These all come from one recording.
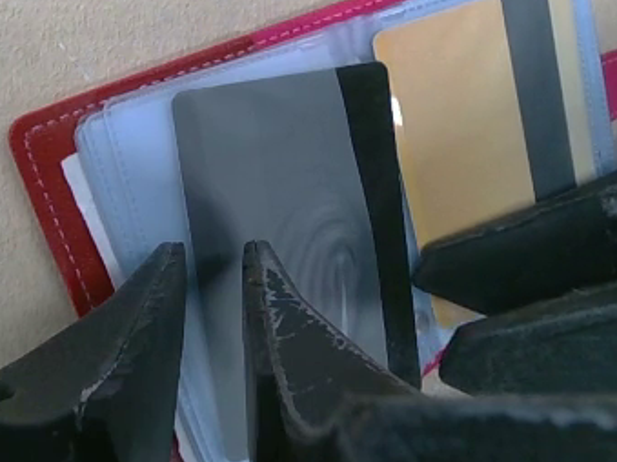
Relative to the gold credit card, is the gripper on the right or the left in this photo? Left
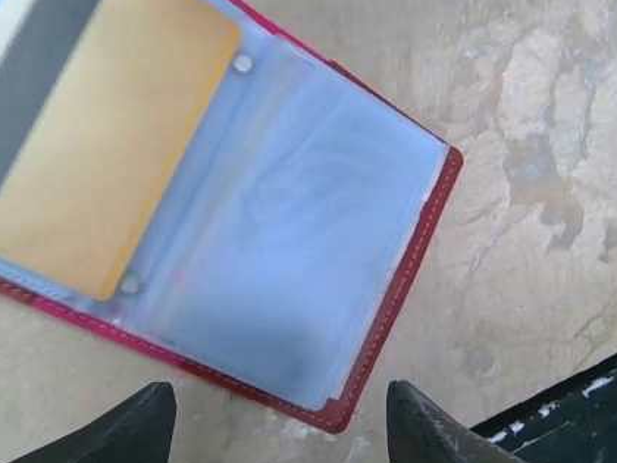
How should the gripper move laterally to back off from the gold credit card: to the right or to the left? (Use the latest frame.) Right
